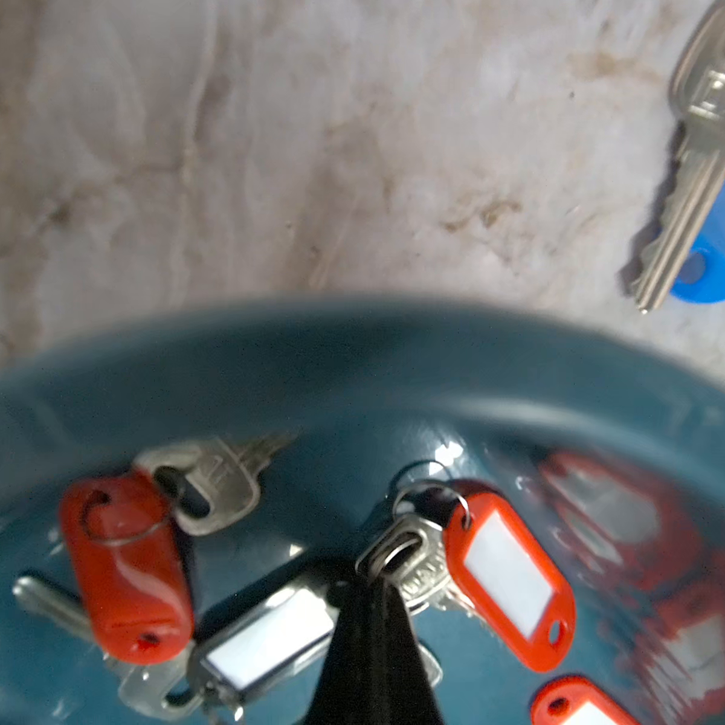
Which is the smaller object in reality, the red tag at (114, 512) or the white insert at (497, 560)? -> white insert
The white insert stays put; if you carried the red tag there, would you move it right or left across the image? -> right
